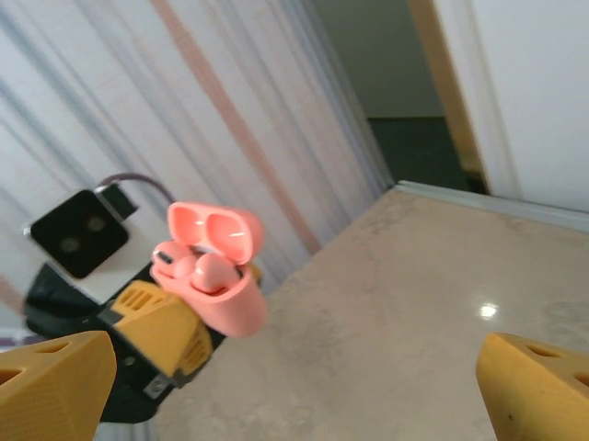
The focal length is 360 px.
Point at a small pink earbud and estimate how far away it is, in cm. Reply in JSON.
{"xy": [215, 275], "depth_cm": 13.5}
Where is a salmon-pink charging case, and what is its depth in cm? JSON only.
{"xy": [230, 231], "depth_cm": 14.2}
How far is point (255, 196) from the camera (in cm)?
80.9
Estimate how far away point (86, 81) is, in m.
0.617
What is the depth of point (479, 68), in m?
0.604
